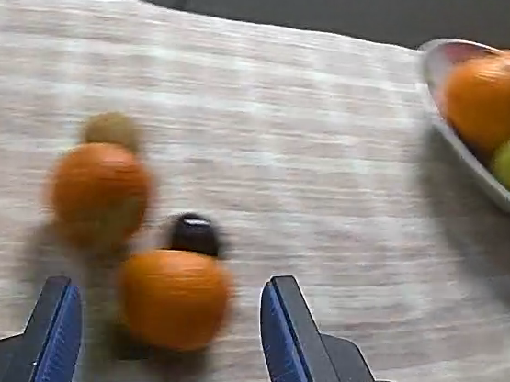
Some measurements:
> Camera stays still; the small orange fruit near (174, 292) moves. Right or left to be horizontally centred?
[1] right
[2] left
1
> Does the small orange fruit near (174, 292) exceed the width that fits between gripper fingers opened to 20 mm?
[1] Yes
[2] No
1
